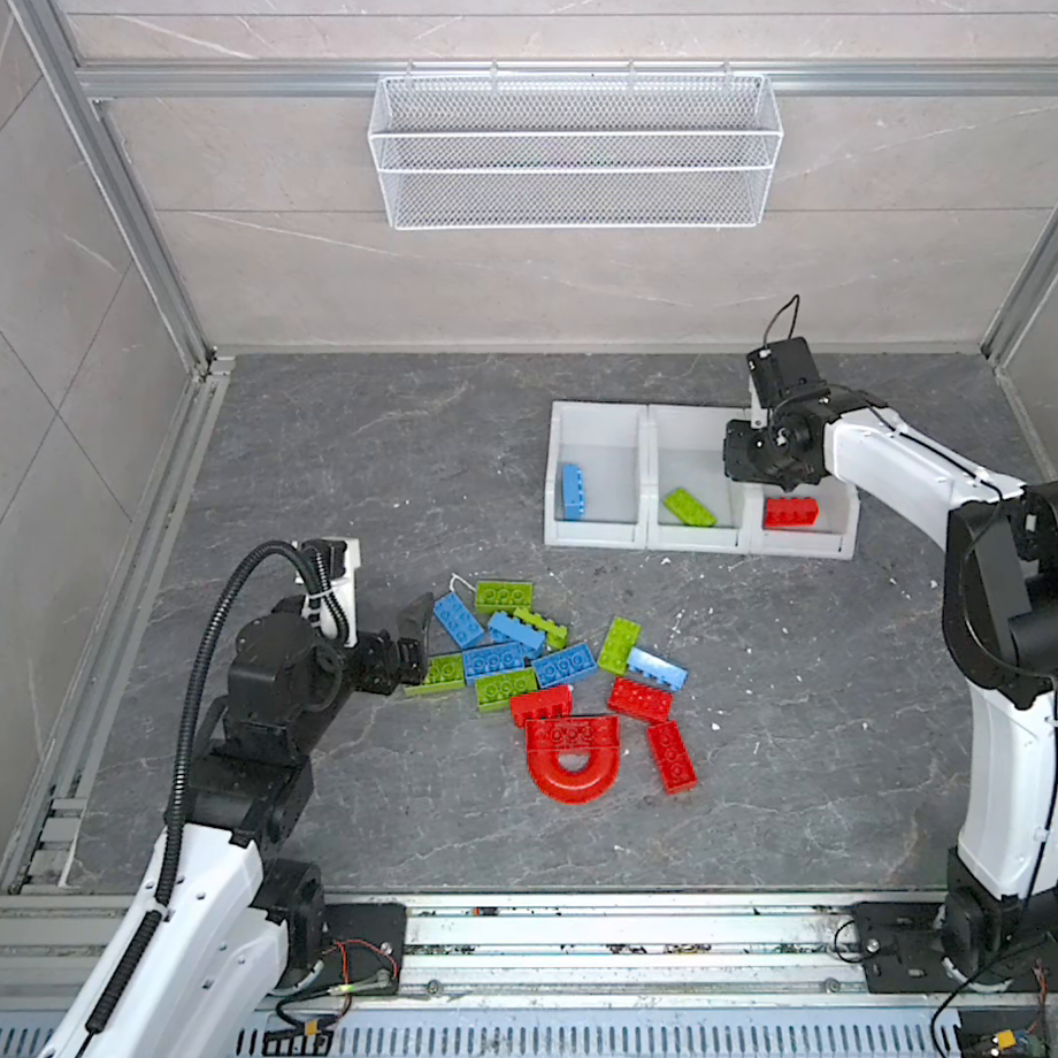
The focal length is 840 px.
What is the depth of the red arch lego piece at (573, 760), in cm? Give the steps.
Actual size ~ 9.1 cm
Opposite edges: (528, 760), (618, 760)
Apparent size = 618 - 528 = 90 px
Distance from the camera = focal length * actual size / apparent size = 840 * 9.1 / 90 = 84.9 cm
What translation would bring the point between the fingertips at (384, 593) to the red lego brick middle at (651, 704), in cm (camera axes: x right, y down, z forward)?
26.9, 12.6, 5.2
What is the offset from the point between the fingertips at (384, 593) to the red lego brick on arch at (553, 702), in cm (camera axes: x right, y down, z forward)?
16.6, 12.4, 5.1
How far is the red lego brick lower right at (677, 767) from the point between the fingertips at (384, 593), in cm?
34.0
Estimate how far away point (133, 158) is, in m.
1.022
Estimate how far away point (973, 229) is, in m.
1.116
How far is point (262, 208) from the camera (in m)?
1.084
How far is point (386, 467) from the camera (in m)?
1.102
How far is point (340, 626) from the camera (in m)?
0.687
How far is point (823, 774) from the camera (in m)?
0.855
